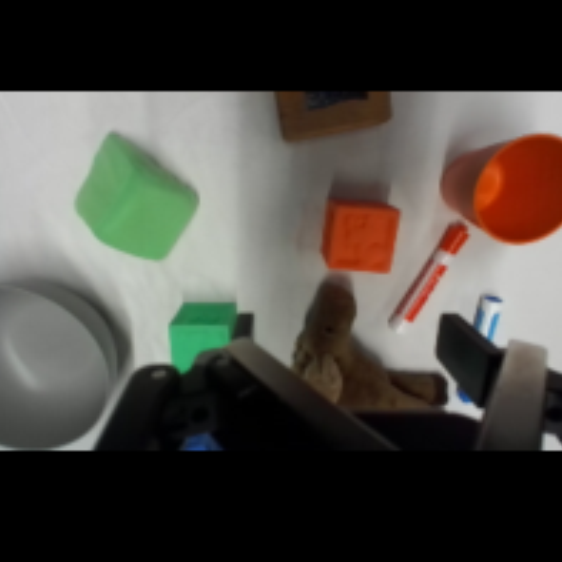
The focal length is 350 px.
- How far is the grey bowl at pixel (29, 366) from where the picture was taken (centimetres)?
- I'd say 38.6 cm.
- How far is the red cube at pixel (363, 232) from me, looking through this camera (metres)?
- Roughly 0.293 m.
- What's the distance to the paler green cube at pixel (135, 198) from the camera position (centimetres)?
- 28.7 cm from the camera.
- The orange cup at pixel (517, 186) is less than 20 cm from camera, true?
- no
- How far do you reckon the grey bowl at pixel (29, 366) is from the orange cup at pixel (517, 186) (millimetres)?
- Just about 531 mm.
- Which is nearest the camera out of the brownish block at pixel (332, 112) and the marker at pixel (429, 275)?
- The brownish block is nearer the lens.
